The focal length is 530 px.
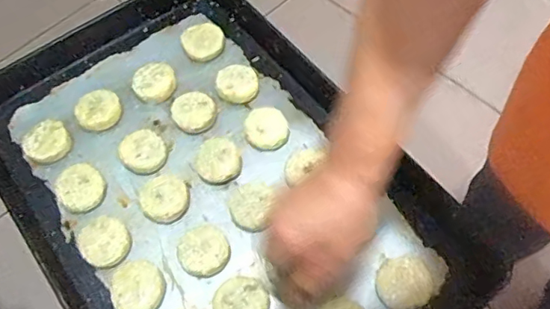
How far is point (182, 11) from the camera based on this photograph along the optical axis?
0.80 meters

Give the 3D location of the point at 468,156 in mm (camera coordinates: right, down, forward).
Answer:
(361, 4, 996)

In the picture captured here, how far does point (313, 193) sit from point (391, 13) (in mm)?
152

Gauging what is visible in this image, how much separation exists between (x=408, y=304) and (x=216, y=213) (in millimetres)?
241

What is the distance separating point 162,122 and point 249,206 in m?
0.17

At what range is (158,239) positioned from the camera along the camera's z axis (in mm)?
621

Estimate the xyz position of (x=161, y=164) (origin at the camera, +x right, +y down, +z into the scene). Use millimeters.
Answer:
(-142, 13, 668)

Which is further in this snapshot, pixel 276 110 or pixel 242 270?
pixel 276 110

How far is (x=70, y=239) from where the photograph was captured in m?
0.62

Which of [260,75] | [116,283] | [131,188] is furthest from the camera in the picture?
[260,75]

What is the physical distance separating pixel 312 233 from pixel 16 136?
45.2 cm

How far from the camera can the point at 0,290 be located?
1.04m

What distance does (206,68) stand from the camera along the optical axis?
2.473 feet

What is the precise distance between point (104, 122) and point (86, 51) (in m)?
0.13

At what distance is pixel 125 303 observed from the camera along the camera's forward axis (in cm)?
56.9

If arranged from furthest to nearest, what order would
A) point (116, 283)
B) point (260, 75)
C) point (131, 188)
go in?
1. point (260, 75)
2. point (131, 188)
3. point (116, 283)

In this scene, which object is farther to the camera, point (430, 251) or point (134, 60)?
point (134, 60)

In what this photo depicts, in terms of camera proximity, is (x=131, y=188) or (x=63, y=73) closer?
(x=131, y=188)

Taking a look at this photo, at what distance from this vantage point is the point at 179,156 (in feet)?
2.21

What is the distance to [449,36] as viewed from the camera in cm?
39.7

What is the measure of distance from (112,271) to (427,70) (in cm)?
41.5

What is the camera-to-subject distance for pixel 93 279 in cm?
59.6

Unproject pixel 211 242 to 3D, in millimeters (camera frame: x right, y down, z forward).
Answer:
(-72, 98, 597)
